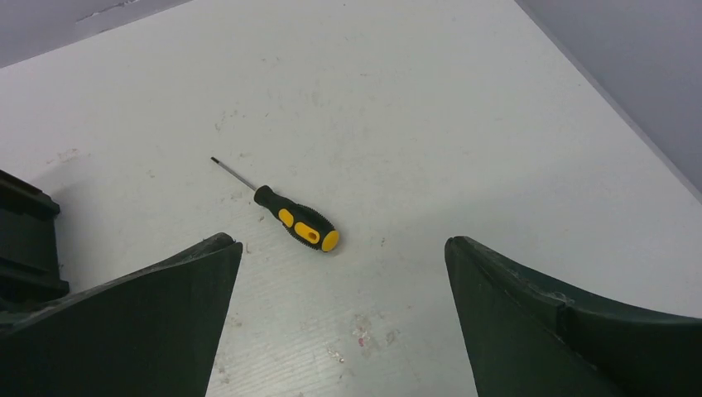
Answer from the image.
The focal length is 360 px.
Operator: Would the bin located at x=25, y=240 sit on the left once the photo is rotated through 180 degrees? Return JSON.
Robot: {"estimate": "no"}
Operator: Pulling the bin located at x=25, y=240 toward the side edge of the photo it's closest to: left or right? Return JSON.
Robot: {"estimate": "left"}
